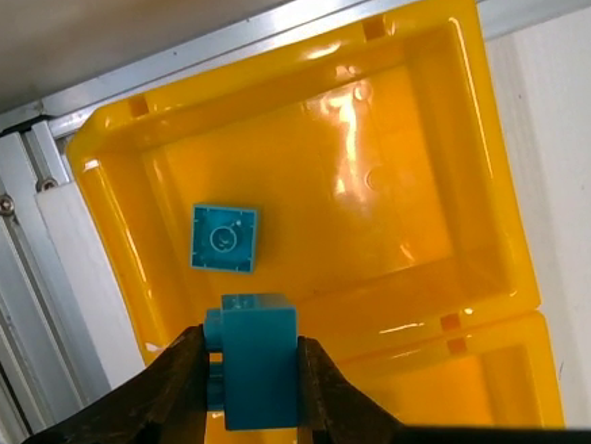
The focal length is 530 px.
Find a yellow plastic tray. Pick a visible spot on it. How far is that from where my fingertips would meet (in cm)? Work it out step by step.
Where the fingertips would meet: at (252, 347), depth ≈ 14.9 cm
Yellow plastic tray: at (357, 133), depth ≈ 26.2 cm
Ahead = object depth − fingertip depth = 26.2 − 14.9 = 11.3 cm
Right of the fingertips ≈ 4.7 cm
Down from the fingertips ≈ -9.3 cm
Straight-line distance = √(ahead² + right² + down²) = √(11.3² + 4.7² + (-9.3)²) = 15.4 cm
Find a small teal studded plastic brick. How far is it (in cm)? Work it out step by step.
Location: (225, 232)
Opposite edges: (221, 270), (226, 207)
Size in the image = √((226 − 221)² + (270 − 207)²) = 63 px
Physical size ≈ 3.1 cm
Distance = focal length × physical size / size in the image = 530 × 3.1 / 63 = 26.1 cm
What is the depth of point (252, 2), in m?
0.282
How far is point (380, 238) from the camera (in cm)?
27.3
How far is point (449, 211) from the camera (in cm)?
26.1
